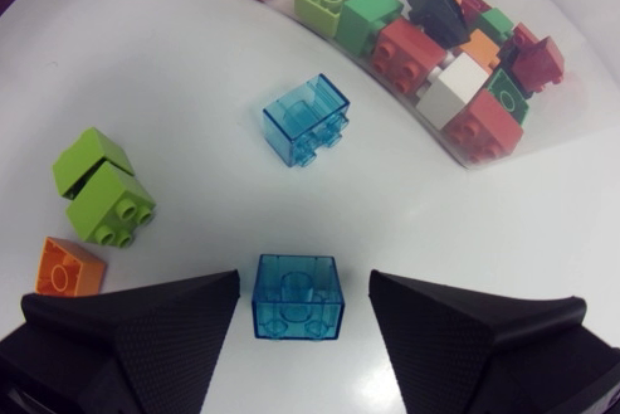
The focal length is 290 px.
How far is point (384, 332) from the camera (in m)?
0.096
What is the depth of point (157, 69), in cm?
14.3
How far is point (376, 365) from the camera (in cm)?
12.0
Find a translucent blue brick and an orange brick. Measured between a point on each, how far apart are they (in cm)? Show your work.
Translucent blue brick: pixel (298, 292), depth ≈ 10.2 cm
Orange brick: pixel (69, 268), depth ≈ 10.0 cm
Gap in the image plane ≈ 11.1 cm
Depth gap = 10.2 - 10.0 = 0.2 cm
Total distance = √(gap in the image plane² + depth gap²) = √(11.1² + 0.2²) = 11.1 cm
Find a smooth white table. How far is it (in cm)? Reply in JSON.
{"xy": [546, 242], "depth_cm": 14.0}
